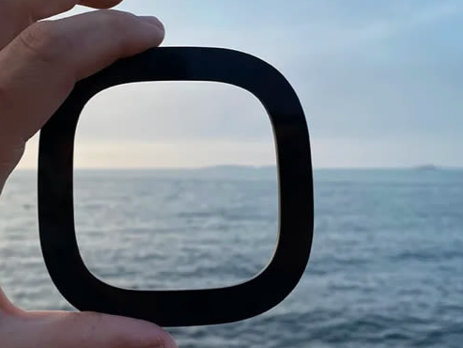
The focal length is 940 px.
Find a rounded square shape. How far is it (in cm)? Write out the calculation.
Position in the image: (287, 184)
Edge pixels: (54, 282), (300, 105)
Span in pixels = sqrt((300 - 54)**2 + (282 - 105)**2) = 303 px
True span ~ 11.3 cm
Depth = focal length * true span / span in pixels = 940 * 11.3 / 303 = 35.1 cm
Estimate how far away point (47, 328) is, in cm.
34.3
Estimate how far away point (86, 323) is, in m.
0.347
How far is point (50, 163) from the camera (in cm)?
34.6
